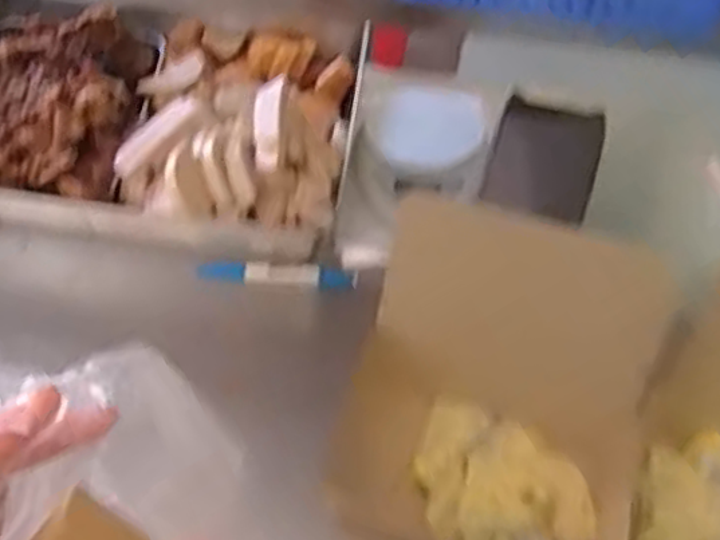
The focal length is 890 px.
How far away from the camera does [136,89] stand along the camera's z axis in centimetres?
82.0

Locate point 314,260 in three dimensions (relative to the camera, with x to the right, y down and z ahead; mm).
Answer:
(-41, -10, 771)

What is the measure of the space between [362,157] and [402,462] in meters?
0.292

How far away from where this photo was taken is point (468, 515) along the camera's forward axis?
621mm

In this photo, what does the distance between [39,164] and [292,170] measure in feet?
0.714

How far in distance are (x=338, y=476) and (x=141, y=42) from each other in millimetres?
475

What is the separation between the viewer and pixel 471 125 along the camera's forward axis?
2.637 ft

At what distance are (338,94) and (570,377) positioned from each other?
1.194 ft

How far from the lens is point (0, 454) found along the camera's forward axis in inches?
11.74

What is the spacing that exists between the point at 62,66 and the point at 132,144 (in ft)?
0.513

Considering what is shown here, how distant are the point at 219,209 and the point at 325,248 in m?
0.101

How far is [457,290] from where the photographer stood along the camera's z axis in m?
0.641

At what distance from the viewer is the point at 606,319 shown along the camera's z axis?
0.630 m

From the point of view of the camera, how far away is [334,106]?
2.829 feet

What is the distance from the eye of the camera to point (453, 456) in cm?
65.6

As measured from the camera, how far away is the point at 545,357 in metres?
0.643

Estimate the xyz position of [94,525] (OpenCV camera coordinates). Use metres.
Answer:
(-0.098, 0.092, 0.334)

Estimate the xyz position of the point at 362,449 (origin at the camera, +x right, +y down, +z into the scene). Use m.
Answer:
(-0.001, 0.123, 0.664)
